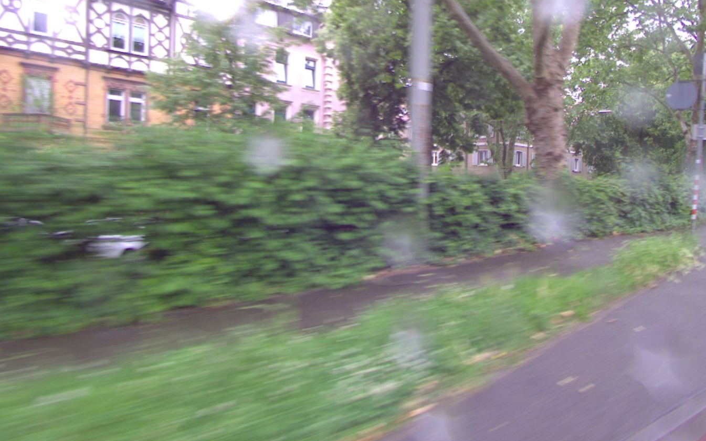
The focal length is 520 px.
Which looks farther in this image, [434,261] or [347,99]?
[347,99]

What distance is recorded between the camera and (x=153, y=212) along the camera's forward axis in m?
6.05

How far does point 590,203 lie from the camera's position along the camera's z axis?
1172 centimetres

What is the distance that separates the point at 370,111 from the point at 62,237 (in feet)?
68.4

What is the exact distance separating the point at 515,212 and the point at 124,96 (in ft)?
82.7

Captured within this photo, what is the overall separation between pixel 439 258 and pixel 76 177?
5152 millimetres

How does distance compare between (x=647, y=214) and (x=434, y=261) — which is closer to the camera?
(x=434, y=261)

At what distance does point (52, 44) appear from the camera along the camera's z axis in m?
25.9

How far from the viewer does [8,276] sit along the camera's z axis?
192 inches

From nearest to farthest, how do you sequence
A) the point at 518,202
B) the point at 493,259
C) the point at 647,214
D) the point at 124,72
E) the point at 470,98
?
the point at 493,259
the point at 518,202
the point at 647,214
the point at 470,98
the point at 124,72

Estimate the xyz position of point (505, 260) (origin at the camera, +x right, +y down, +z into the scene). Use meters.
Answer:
(2.60, 0.65, 8.77)

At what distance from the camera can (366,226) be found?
25.1 feet

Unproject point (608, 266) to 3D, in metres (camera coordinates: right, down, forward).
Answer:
(3.88, 0.68, 7.67)

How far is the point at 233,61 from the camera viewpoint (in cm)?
1898

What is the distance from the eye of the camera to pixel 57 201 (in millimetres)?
5178

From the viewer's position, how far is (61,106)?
87.0ft

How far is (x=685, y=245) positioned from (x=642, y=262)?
1.81 m

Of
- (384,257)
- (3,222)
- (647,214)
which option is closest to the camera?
(3,222)

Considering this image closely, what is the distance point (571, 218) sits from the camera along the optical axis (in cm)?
1117

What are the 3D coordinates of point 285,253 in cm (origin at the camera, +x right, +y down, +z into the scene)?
(-79, 37, 637)

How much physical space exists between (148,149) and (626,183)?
11785mm

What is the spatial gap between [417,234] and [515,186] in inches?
117

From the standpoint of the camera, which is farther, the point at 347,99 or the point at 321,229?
the point at 347,99
